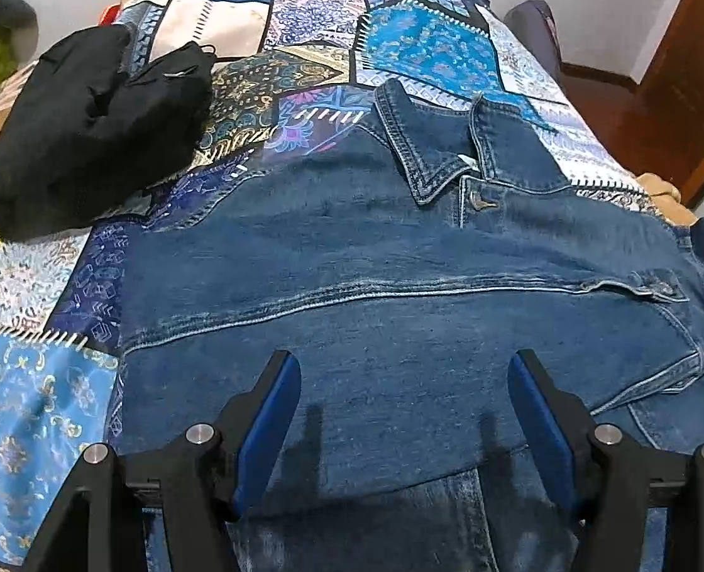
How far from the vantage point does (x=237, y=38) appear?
0.47 m

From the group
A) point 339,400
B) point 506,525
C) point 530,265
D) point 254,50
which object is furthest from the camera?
point 254,50

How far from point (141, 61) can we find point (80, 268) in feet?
1.06

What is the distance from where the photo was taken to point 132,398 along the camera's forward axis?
19.7 centimetres

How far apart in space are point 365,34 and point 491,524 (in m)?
0.56

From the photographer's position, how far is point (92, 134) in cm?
24.1

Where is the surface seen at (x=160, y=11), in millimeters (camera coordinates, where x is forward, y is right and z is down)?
(415, -305, -394)

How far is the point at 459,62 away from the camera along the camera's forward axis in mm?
479

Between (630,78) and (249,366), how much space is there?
2428 mm

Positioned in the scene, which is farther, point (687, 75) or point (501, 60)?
point (687, 75)

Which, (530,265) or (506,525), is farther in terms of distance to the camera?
(530,265)

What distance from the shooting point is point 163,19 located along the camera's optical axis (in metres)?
0.41

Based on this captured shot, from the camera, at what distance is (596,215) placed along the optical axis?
28.0 centimetres

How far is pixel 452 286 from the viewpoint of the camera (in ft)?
0.72

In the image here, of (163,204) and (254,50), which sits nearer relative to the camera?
(163,204)

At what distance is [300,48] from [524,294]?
1.207 ft

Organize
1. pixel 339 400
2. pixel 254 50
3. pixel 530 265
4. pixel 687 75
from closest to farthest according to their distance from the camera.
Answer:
pixel 339 400 → pixel 530 265 → pixel 254 50 → pixel 687 75

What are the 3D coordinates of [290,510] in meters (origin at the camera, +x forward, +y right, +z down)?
(0.145, -0.029, 0.096)

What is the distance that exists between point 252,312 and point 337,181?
4.27 inches

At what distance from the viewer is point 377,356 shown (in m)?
0.19

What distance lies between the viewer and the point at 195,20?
44.0cm

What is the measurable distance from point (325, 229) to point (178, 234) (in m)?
0.11

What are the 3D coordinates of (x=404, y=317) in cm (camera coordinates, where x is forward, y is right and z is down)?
(20.3, 2.8, 1.7)
